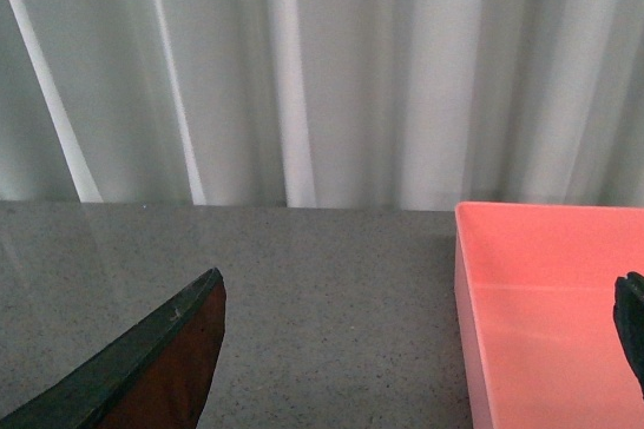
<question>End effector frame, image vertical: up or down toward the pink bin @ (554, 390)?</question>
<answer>To point right at the pink bin @ (554, 390), the image-frame shift for the gripper is down.</answer>
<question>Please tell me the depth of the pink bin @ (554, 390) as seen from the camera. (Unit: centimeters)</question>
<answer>From the viewpoint of this photo, the pink bin @ (554, 390) is 41.1 cm away.</answer>
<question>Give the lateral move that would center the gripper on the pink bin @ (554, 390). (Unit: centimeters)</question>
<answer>The left/right gap between the gripper fingers and the pink bin @ (554, 390) measures 15.2 cm to the right.</answer>
